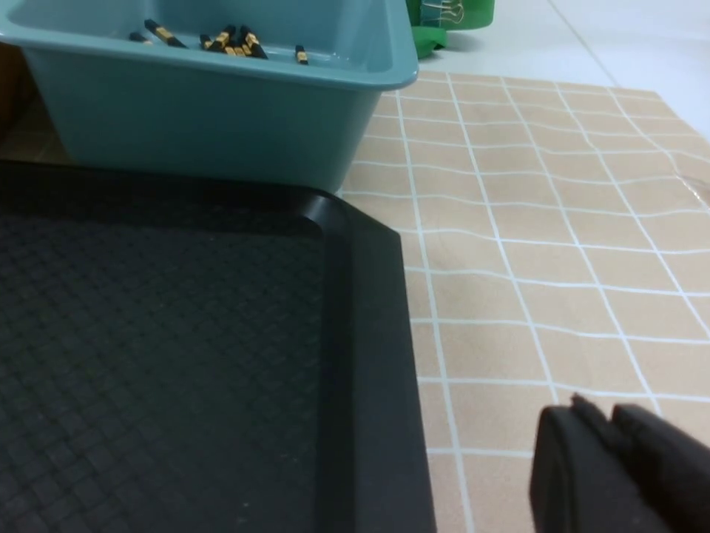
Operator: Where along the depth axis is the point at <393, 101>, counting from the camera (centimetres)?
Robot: 54.9
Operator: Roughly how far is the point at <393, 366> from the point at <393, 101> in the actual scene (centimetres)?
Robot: 32.9
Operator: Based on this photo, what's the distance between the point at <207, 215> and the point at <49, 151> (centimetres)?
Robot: 12.1
